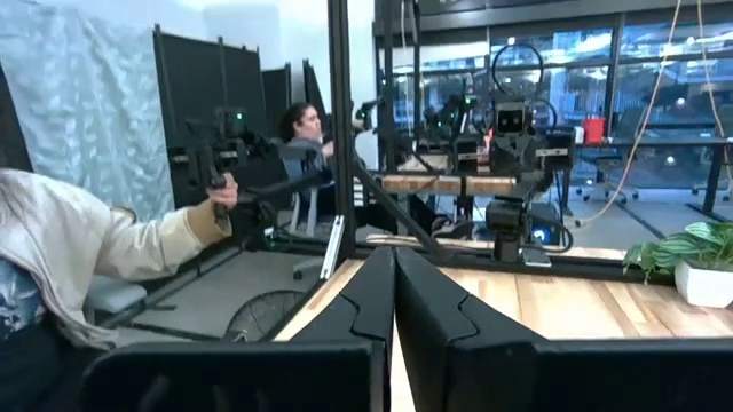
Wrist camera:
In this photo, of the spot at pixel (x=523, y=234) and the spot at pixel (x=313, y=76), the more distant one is the spot at pixel (x=313, y=76).
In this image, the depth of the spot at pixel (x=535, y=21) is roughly 4.37m.
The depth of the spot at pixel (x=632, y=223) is 3.61m.
